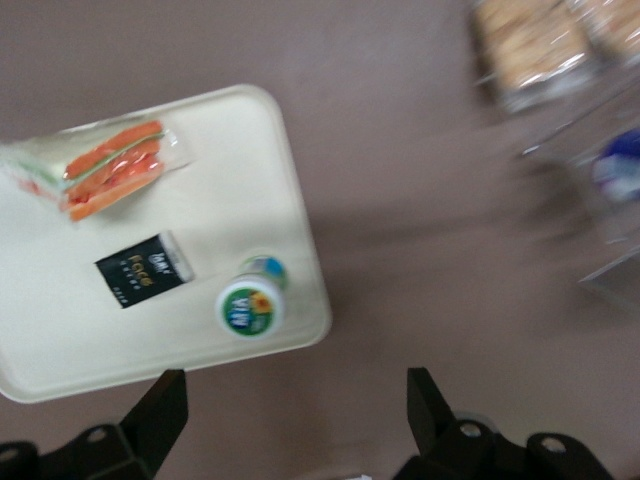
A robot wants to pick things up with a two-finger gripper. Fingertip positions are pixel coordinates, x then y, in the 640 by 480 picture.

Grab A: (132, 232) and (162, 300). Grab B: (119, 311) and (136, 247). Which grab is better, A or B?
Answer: A

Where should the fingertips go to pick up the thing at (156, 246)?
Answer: [[132, 235], [164, 296]]

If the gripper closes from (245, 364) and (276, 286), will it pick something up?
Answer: No

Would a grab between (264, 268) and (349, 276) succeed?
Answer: No

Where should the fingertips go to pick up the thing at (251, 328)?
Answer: [[215, 278], [295, 312]]

